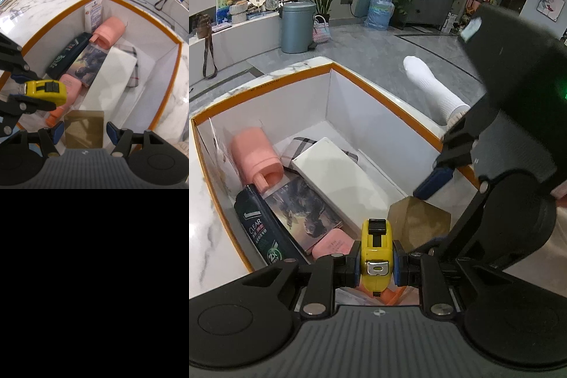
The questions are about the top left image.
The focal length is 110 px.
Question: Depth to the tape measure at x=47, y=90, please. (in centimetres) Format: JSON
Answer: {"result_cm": 10.0}

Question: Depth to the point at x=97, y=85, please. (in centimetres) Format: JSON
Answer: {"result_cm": 20.1}

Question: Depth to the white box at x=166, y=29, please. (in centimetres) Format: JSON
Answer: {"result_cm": 16.5}

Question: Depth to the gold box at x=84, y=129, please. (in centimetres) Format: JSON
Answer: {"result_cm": 12.7}

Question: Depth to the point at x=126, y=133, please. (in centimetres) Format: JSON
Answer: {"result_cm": 9.1}

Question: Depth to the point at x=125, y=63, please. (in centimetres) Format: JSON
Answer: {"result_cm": 20.5}

